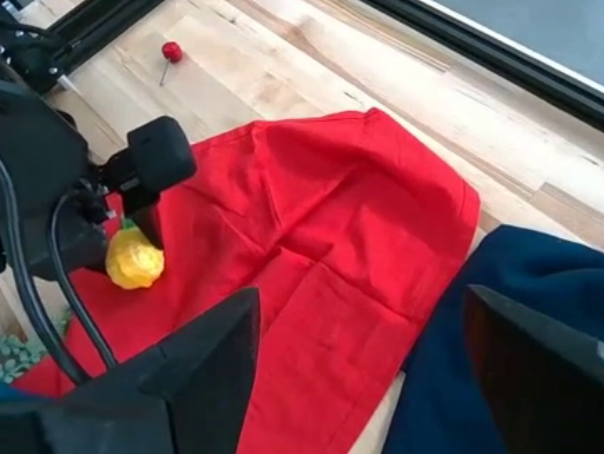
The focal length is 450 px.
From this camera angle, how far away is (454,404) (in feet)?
1.03

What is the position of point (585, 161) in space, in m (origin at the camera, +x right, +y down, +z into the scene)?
(0.244, -0.057, 0.372)

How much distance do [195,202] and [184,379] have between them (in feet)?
1.29

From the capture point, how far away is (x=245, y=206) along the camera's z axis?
0.43 metres

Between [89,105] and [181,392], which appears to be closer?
[181,392]

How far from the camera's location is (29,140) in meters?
0.22

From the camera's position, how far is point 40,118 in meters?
0.22

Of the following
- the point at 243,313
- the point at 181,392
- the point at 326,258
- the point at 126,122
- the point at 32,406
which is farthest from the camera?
the point at 126,122

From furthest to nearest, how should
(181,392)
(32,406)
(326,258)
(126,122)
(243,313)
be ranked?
(126,122) > (326,258) > (243,313) > (181,392) > (32,406)

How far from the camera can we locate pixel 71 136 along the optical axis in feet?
0.78

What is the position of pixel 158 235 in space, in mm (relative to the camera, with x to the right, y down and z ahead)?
(-125, 8, 399)

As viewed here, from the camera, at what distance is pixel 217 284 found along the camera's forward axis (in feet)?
1.28

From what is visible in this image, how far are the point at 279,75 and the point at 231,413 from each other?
1.516 feet

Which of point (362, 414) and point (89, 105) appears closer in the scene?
point (362, 414)

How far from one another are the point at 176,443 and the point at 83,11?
0.69m

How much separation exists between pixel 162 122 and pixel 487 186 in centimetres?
27.3

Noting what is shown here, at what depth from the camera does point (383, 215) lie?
39.0 cm

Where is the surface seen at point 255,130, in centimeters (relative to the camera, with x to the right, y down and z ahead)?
(-4.7, -9.8, 46.0)

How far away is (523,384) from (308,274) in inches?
11.91

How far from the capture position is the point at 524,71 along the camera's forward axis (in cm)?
41.0

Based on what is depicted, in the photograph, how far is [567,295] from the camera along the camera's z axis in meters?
0.30

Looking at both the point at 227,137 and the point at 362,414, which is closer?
the point at 362,414

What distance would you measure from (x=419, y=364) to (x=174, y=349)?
28.9cm
